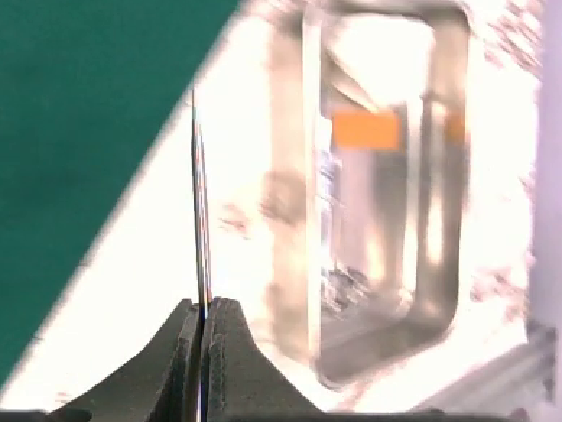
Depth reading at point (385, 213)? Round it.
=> approx. 17in
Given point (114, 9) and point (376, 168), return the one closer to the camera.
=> point (114, 9)
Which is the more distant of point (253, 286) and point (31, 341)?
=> point (253, 286)
